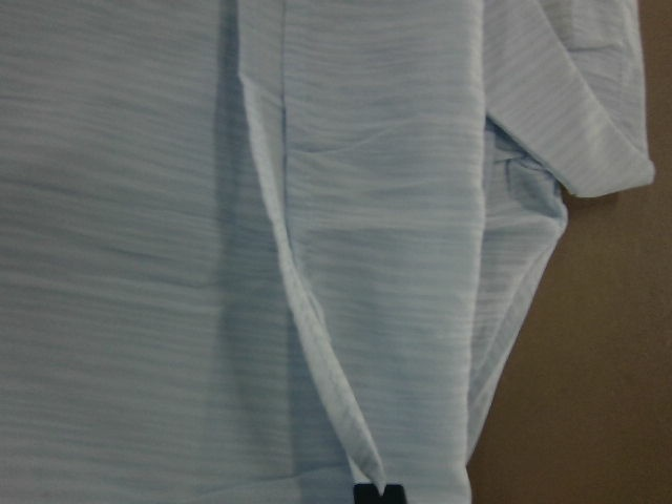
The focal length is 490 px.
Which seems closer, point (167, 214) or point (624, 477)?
point (167, 214)

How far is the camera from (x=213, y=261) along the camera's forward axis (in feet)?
0.554

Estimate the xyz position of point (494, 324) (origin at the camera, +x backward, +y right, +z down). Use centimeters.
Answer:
(-19.8, 6.4, 3.0)

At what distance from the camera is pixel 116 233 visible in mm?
160

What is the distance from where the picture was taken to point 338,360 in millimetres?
175

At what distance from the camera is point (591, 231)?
0.217m

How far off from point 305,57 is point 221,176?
5.7 cm

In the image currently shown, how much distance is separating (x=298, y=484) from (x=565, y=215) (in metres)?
0.154

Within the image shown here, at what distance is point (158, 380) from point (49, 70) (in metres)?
0.109

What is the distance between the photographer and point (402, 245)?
17.9 cm

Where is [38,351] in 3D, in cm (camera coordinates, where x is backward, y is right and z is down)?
(-15.2, -9.4, 3.2)

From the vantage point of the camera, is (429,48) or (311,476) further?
(429,48)

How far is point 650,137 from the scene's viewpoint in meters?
0.231

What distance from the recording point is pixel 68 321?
156 mm

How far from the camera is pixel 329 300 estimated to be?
0.176 meters

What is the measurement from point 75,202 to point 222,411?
3.33 inches

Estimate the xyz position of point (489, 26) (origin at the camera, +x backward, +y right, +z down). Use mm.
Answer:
(-208, 66, -96)

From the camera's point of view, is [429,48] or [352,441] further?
[429,48]

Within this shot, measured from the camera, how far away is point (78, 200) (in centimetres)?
15.7

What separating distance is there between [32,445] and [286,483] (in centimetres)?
8.2

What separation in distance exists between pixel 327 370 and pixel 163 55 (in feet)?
0.411
